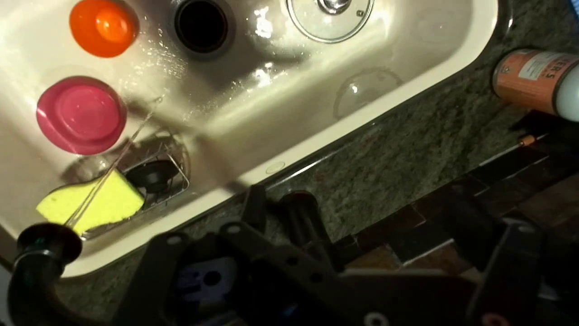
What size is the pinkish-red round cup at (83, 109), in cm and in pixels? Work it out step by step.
Physical span ≈ 12.7 cm
Endpoints: (62, 149), (99, 80)
Span in pixels = √((99 − 62)² + (149 − 80)²) = 78 px
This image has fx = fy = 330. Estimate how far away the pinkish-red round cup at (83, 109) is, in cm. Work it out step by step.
Distance = focal length × physical span / span in pixels = 330 × 12.7 / 78 = 53.7 cm
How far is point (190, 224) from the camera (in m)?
0.46
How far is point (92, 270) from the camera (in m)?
0.46
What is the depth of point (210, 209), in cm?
46.6
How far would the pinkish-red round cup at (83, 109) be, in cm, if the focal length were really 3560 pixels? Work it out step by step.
Distance = focal length × physical span / span in pixels = 3560 × 12.7 / 78 = 579.6 cm
